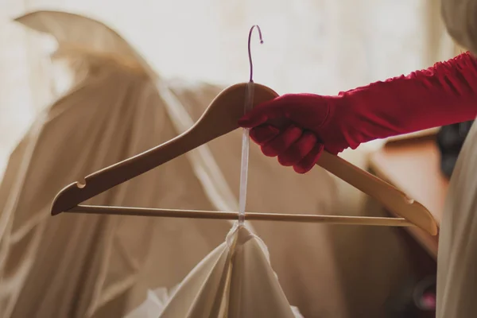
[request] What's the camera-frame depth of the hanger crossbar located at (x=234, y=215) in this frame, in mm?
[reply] around 867mm
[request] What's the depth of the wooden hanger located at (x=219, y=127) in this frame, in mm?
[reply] around 840mm
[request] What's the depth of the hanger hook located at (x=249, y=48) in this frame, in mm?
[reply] around 850mm
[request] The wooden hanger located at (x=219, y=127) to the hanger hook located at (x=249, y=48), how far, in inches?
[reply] around 3.9in
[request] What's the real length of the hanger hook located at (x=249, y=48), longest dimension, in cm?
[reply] around 6.4cm
